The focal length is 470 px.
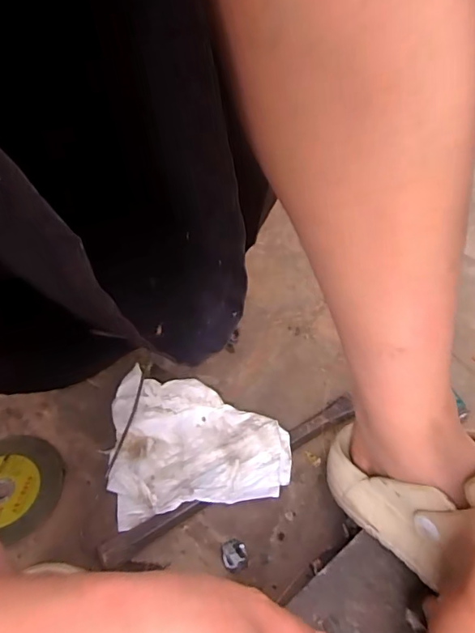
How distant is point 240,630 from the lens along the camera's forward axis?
0.20 meters

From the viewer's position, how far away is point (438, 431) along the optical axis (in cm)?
27.9

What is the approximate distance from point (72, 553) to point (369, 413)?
0.27 metres

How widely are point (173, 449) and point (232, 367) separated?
115 millimetres

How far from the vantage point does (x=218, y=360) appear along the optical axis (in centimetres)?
51.6

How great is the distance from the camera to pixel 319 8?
0.567 ft

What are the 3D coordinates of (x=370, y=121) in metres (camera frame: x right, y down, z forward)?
(0.055, -0.081, 0.196)

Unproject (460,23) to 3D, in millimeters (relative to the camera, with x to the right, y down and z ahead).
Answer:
(86, -113, 181)

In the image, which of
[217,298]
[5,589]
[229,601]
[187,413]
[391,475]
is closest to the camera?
[5,589]

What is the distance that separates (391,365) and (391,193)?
101 mm

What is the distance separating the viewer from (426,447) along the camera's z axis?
277 millimetres

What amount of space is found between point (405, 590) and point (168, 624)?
19.9 cm

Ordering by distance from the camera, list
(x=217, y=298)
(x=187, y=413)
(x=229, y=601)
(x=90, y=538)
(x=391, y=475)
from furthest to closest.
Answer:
(x=187, y=413), (x=90, y=538), (x=391, y=475), (x=217, y=298), (x=229, y=601)

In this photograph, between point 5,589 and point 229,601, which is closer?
point 5,589

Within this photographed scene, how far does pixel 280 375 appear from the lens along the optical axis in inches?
19.72

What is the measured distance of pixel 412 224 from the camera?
223 mm

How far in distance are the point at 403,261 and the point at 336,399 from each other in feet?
0.86

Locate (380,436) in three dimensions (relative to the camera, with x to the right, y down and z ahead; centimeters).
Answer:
(9.0, 7.5, 29.6)

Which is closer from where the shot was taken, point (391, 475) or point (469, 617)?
point (469, 617)

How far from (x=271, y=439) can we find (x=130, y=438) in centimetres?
13.2

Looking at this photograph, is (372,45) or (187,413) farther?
(187,413)

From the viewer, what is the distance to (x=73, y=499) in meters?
0.42

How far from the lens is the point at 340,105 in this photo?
0.637ft
